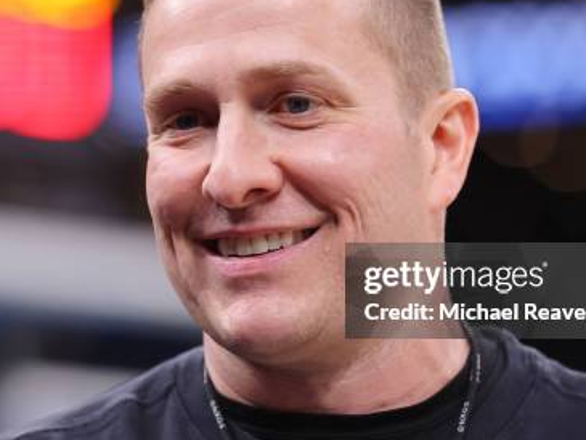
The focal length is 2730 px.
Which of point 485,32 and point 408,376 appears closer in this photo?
point 408,376

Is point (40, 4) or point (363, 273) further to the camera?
point (40, 4)

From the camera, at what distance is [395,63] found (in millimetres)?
3013

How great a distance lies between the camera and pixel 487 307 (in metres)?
3.26

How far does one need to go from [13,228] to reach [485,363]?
455cm

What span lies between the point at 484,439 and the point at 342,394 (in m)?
0.17

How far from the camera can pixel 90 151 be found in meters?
7.92

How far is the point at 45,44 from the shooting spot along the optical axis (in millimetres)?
8148

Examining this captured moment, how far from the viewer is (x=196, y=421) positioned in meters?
3.07

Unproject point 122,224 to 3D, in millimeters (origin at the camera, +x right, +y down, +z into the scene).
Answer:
(-471, 11, 7554)

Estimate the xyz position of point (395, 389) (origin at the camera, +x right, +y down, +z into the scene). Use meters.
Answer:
(0.11, 0.19, 3.03)

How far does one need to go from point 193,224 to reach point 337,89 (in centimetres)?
21

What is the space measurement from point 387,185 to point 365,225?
64 mm

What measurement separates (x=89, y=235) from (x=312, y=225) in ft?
15.3

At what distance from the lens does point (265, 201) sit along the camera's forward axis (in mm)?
2797

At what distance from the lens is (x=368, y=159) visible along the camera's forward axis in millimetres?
2895

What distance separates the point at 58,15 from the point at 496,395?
5.25 metres

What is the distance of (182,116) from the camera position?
2.89 m

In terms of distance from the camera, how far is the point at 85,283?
7129 mm

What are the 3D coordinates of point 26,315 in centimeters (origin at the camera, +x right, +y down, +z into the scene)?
(-69, 25, 704)

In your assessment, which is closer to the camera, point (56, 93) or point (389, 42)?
point (389, 42)
